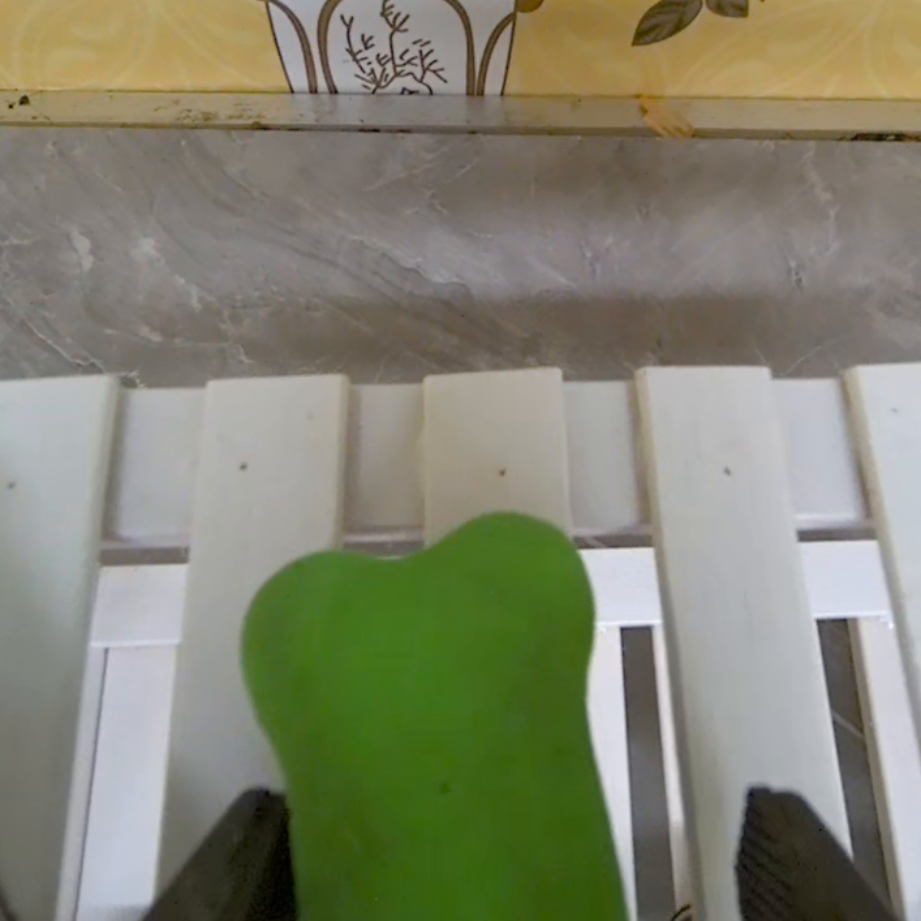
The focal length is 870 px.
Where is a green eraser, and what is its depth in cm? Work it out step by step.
Pixel: (416, 666)
Edge pixels: (297, 892), (608, 828)
Apparent size = √((608 - 297)² + (892 - 828)²) = 318 px
Physical size ≈ 3.1 cm
Depth = focal length · physical size / apparent size = 870 · 3.1 / 318 = 8.5 cm
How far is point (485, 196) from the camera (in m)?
0.465
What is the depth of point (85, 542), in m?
0.114
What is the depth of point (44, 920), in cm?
9.9
